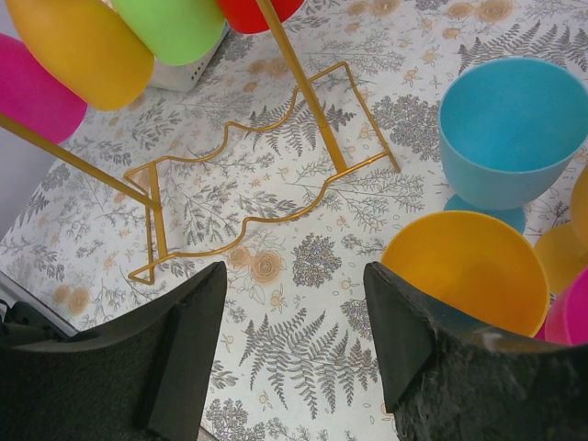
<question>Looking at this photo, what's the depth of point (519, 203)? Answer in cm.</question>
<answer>24.2cm.</answer>
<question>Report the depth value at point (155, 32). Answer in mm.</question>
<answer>302mm.</answer>
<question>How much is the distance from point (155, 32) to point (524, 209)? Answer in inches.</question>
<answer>14.8in.</answer>
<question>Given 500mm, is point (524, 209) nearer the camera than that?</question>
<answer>Yes.</answer>
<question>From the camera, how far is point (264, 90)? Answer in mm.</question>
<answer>536mm.</answer>
